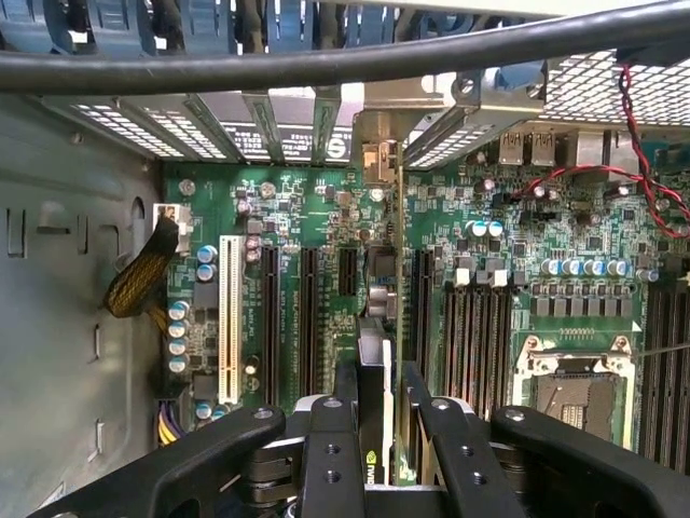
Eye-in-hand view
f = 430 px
What's the as-the-crow-flies distance from point x=518, y=110 to point x=245, y=396 in m?
0.189 m
Let me check the distance from point x=173, y=227 to point x=145, y=385. Answer in m.
0.092 m
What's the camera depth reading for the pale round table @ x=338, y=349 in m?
I can't tell, because I don't see any pale round table.
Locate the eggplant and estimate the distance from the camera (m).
I can't see the eggplant here.
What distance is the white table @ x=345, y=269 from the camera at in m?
No white table in view, so I can't say.
Find the motherboard. Give the pixel, then the depth in m.
x=518, y=227, 0.239 m
